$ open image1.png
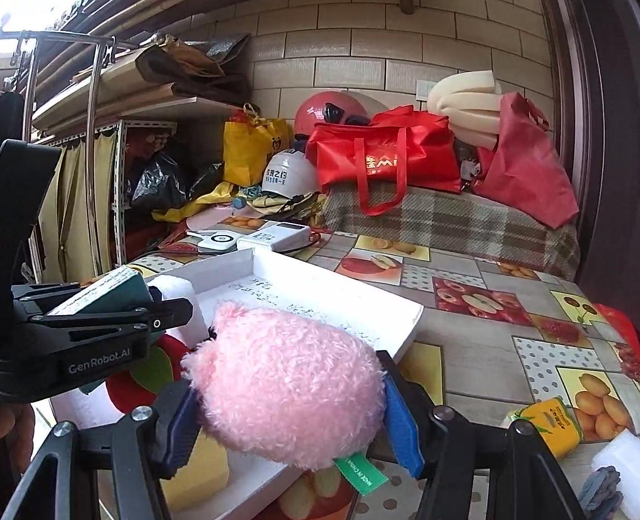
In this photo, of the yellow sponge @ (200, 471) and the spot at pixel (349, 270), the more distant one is the spot at pixel (349, 270).
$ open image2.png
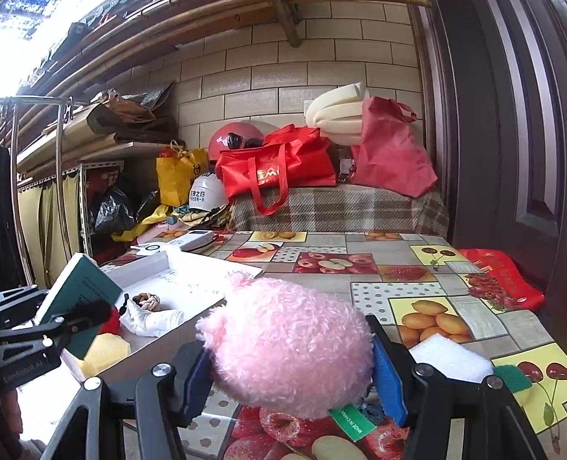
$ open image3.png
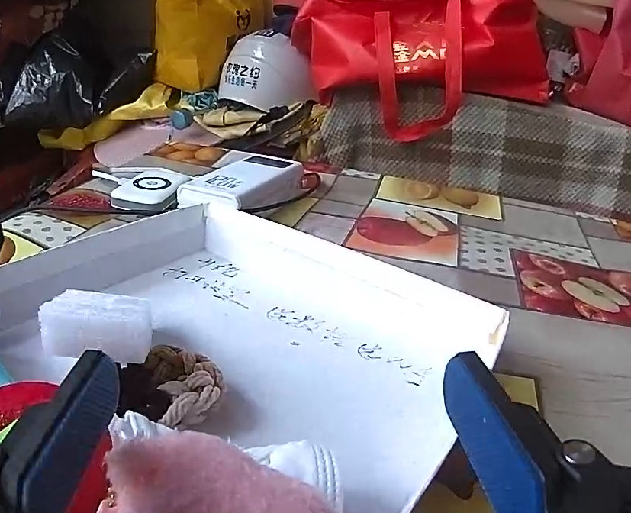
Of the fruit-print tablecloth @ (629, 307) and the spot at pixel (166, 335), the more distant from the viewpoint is the fruit-print tablecloth @ (629, 307).
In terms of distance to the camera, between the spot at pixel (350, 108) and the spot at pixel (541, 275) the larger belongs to the spot at pixel (350, 108).
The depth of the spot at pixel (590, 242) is 47.8 cm.
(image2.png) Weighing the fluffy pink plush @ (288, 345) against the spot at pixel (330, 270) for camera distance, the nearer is the fluffy pink plush @ (288, 345).
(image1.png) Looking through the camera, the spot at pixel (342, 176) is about 73.2 cm away.
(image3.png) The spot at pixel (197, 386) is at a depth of 20.6 cm.
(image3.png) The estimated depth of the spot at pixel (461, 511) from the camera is 17.9 cm.
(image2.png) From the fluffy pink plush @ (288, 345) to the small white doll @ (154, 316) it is 24.1 cm.
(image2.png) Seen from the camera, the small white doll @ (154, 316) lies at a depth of 26.4 cm.
